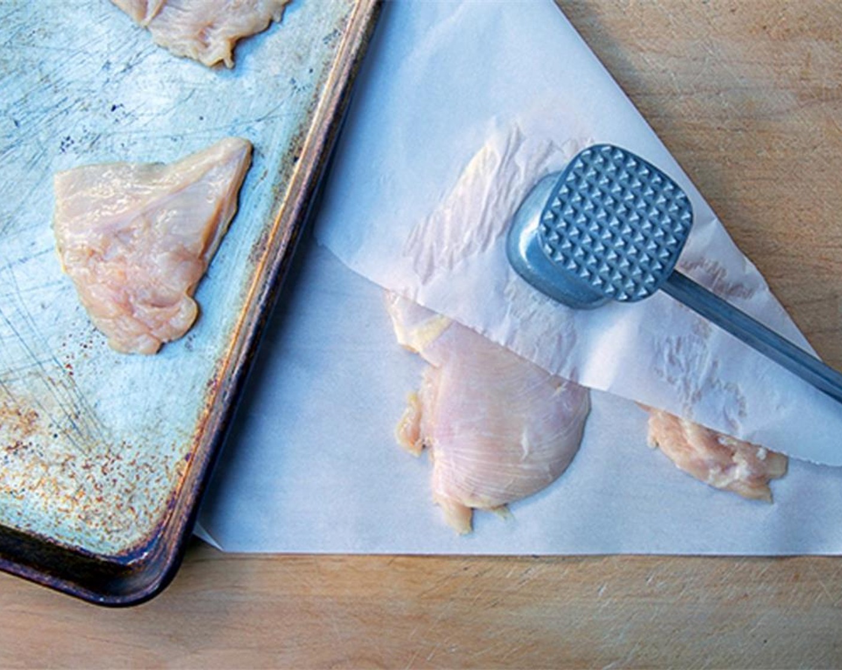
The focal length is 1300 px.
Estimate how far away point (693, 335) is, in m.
0.626
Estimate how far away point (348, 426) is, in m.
0.626
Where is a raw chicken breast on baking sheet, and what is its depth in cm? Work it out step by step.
Pixel: (146, 238)
Edges: (93, 323), (228, 137)
Apparent size = √((228 - 93)² + (323 - 137)²) = 230 px
True size ≈ 10.8 cm
Depth = focal length · true size / apparent size = 1300 · 10.8 / 230 = 61.0 cm
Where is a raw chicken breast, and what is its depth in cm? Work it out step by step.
Pixel: (484, 416)
Edges: (393, 294), (538, 490)
Apparent size = √((538 - 393)² + (490 - 294)²) = 244 px
True size ≈ 11.7 cm
Depth = focal length · true size / apparent size = 1300 · 11.7 / 244 = 62.3 cm
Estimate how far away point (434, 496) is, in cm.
62.8
